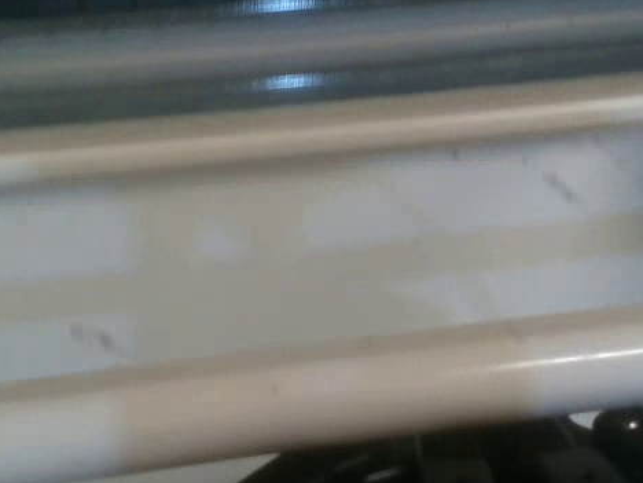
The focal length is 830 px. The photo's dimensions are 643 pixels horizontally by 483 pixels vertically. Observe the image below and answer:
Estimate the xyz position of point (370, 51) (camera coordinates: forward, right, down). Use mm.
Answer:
(416, 24, -95)

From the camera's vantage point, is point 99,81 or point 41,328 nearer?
point 41,328

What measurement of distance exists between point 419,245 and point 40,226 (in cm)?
16.8

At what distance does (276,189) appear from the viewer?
1.253 ft

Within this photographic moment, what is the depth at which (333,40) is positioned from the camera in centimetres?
41.8

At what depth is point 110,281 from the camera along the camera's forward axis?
354 mm

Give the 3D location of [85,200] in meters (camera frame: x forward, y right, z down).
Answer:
(0.373, -0.106, -0.019)

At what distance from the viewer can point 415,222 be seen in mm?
376

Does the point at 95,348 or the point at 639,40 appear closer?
the point at 95,348

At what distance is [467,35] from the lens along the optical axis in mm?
424

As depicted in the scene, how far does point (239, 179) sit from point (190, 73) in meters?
0.063

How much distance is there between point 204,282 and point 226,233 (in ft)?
0.086

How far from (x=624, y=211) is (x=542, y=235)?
0.042 meters

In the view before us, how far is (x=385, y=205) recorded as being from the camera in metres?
0.380

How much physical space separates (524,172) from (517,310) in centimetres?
7.2

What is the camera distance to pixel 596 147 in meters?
0.402

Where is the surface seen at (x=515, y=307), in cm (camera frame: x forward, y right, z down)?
(35.7, 8.3, 2.8)

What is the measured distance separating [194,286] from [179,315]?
15mm

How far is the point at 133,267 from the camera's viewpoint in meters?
0.358

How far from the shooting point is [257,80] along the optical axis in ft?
1.345

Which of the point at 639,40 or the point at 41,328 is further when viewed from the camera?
the point at 639,40
